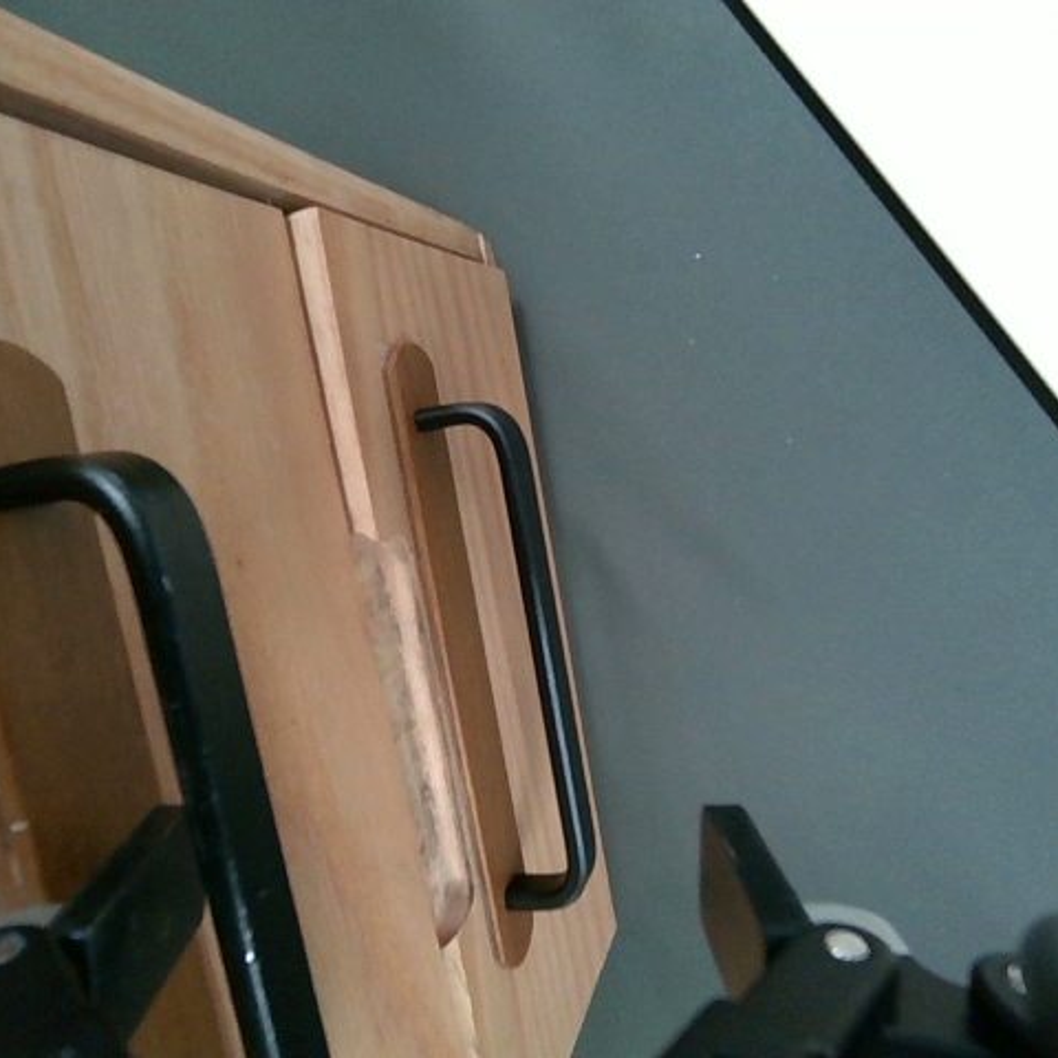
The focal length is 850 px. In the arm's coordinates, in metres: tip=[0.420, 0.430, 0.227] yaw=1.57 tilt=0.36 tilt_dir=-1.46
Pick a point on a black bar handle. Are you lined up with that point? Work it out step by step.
Black bar handle: at (144, 505)
Spot straight below the gripper: (667, 557)
Error right in the image ≈ -0.033 m
Error up in the image ≈ 0.062 m
Image right, in the arm's axes = (cos(yaw), sin(yaw)) = (cos(1.57), sin(1.57)) = (0.001, 1.000)
Image up, in the arm's axes = (-sin(yaw), cos(yaw)) = (-1.000, 0.001)
Move = error right × image right + error up × image up = -0.033 × (0.001, 1.000) + 0.062 × (-1.000, 0.001) = (-0.062, -0.033) m
New position = tip + move = (0.420, 0.430) + (-0.062, -0.033) = (0.358, 0.397) m
Distance to move = √((-0.062)² + (-0.033)²) = 0.070 m
Lined up (within 0.02 m)? 0.070 ≥ 0.02, so no
